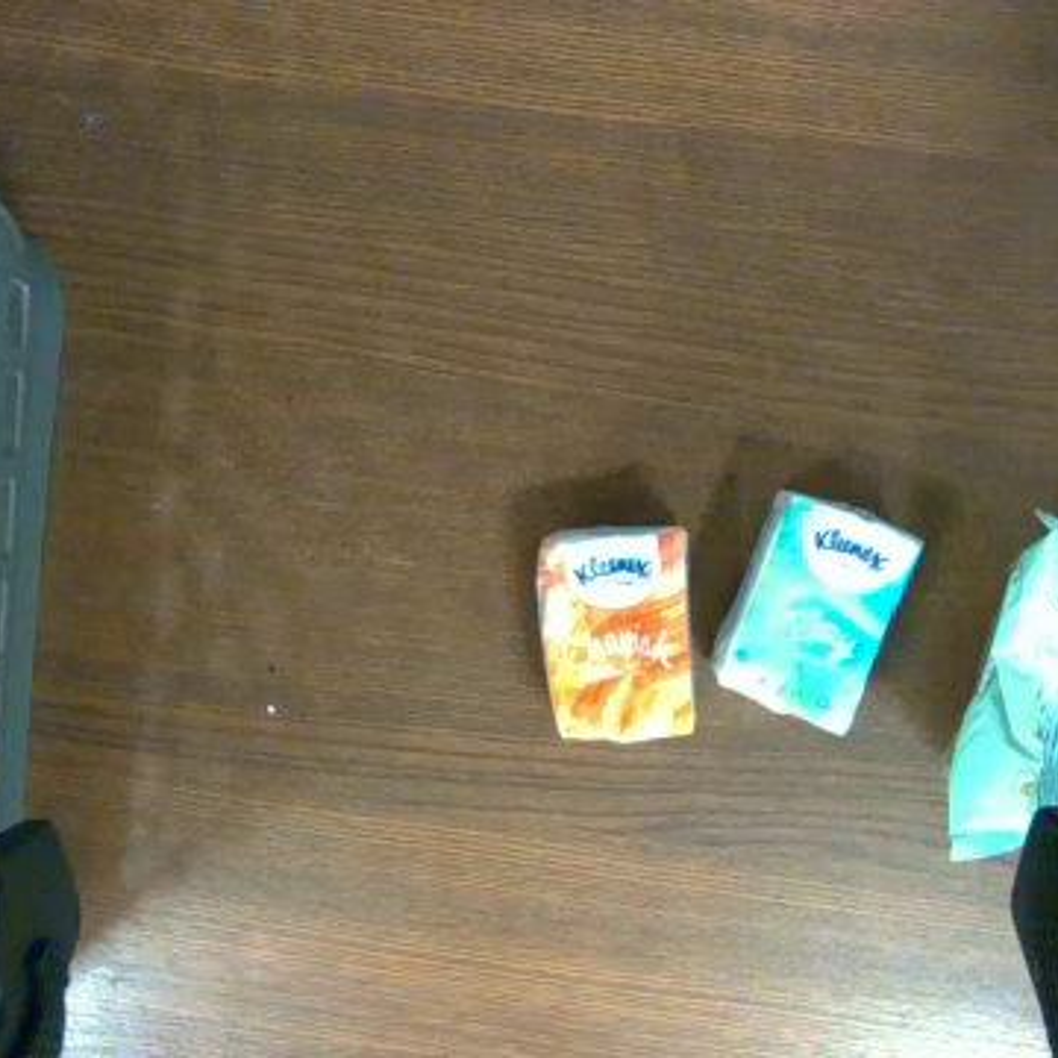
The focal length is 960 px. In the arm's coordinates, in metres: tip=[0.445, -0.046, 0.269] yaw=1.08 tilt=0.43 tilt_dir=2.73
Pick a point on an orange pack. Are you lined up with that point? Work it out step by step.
Orange pack: at (612, 571)
Where the gripper would land: (577, 608)
Gap right in the picture ≈ 0.013 m
Gap up in the picture ≈ 0.014 m
Picture right, in the arm's axes = (cos(yaw), sin(yaw)) = (cos(1.08), sin(1.08)) = (0.471, 0.882)
Picture up, in the arm's axes = (-sin(yaw), cos(yaw)) = (-0.882, 0.471)
Move = gap right · picture right + gap up · picture up = 0.013 · (0.471, 0.882) + 0.014 · (-0.882, 0.471) = (-0.006, 0.018) m
Target = tip + move = (0.445, -0.046) + (-0.006, 0.018) = (0.439, -0.028) m
Length of the move = √((-0.006)² + 0.018²) = 0.019 m
Lined up (within 0.02 m)? 0.019 < 0.02, so yes
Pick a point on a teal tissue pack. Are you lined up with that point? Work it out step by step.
Teal tissue pack: at (833, 559)
Where the gripper would land: (577, 608)
Gap right in the picture ≈ 0.091 m
Gap up in the picture ≈ 0.019 m
Picture right, in the arm's axes = (cos(yaw), sin(yaw)) = (cos(1.08), sin(1.08)) = (0.471, 0.882)
Picture up, in the arm's axes = (-sin(yaw), cos(yaw)) = (-0.882, 0.471)
Move = gap right · picture right + gap up · picture up = 0.091 · (0.471, 0.882) + 0.019 · (-0.882, 0.471) = (0.026, 0.089) m
Target = tip + move = (0.445, -0.046) + (0.026, 0.089) = (0.471, 0.043) m
Length of the move = √(0.026² + 0.089²) = 0.093 m
Lined up (within 0.02 m)? 0.093 ≥ 0.02, so no
